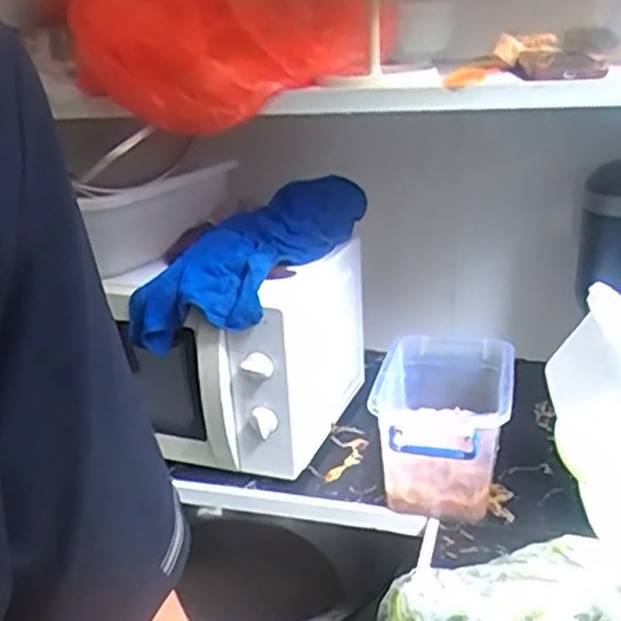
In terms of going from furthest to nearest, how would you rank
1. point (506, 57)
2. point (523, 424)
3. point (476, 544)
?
point (523, 424)
point (476, 544)
point (506, 57)

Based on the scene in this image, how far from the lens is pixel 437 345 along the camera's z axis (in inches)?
37.02

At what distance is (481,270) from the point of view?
1028 millimetres

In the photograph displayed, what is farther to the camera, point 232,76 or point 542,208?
point 542,208

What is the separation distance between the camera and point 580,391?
0.713m

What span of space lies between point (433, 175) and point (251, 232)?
0.218 m

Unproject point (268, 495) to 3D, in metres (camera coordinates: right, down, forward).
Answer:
(-0.051, 0.222, 0.915)

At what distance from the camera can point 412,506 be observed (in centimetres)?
85.1

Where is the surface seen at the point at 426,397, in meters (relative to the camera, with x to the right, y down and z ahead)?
(0.144, 0.108, 0.963)

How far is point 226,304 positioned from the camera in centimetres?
81.3

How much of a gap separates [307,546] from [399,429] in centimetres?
57.2

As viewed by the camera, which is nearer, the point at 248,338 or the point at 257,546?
the point at 248,338

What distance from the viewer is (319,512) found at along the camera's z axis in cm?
89.4

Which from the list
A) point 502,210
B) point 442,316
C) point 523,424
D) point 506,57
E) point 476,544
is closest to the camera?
point 506,57

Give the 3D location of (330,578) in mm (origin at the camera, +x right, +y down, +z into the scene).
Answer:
(32, 422, 1193)

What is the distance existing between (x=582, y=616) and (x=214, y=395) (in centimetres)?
45.4

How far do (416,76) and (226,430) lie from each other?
1.431 feet

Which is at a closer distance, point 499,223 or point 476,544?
point 476,544

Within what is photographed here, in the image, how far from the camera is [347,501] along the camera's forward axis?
34.63 inches

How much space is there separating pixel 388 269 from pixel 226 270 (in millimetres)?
385

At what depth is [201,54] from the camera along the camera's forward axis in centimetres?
71.4

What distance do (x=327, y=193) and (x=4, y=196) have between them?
70.6 centimetres

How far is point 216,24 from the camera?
2.426 feet
